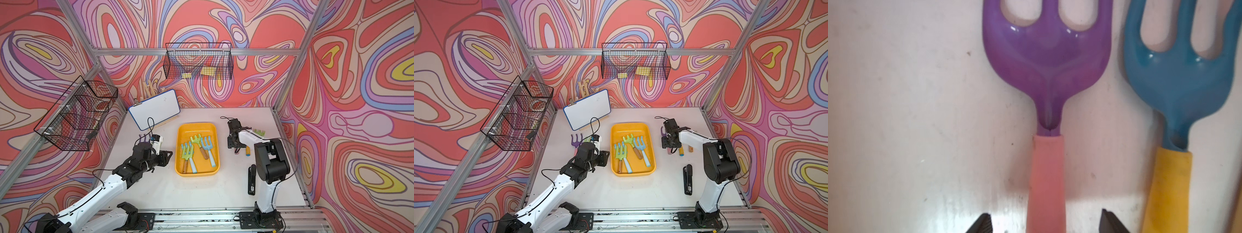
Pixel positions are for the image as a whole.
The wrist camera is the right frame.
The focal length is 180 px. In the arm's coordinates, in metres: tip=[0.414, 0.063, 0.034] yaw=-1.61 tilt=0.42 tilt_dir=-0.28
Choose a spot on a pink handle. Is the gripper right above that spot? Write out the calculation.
Pink handle: pixel (1047, 194)
Spot straight below the gripper: (1050, 222)
Offset right in the image ≈ -0.002 m
Offset up in the image ≈ 0.015 m
Image right, in the arm's axes = (cos(yaw), sin(yaw)) = (cos(-1.61), sin(-1.61)) = (-0.039, -0.999)
Image up, in the arm's axes = (-sin(yaw), cos(yaw)) = (0.999, -0.039)
Move = offset right × image right + offset up × image up = -0.002 × (-0.039, -0.999) + 0.015 × (0.999, -0.039) = (0.015, 0.001) m
Goal = tip + move = (0.414, 0.063) + (0.015, 0.001) = (0.429, 0.064) m
Length of the move = √(0.015² + 0.001²) = 0.015 m
Lined up (within 0.02 m)? 0.015 < 0.02, so yes
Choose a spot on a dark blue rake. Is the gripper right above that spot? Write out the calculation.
Dark blue rake: pixel (1175, 76)
Spot straight below the gripper: (1050, 222)
Offset right in the image ≈ 0.077 m
Offset up in the image ≈ 0.074 m
Image right, in the arm's axes = (cos(yaw), sin(yaw)) = (cos(-1.61), sin(-1.61)) = (-0.039, -0.999)
Image up, in the arm's axes = (-sin(yaw), cos(yaw)) = (0.999, -0.039)
Move = offset right × image right + offset up × image up = 0.077 × (-0.039, -0.999) + 0.074 × (0.999, -0.039) = (0.071, -0.080) m
Goal = tip + move = (0.414, 0.063) + (0.071, -0.080) = (0.485, -0.017) m
Length of the move = √(0.071² + (-0.080)²) = 0.107 m
Lined up (within 0.02 m)? 0.107 ≥ 0.02, so no
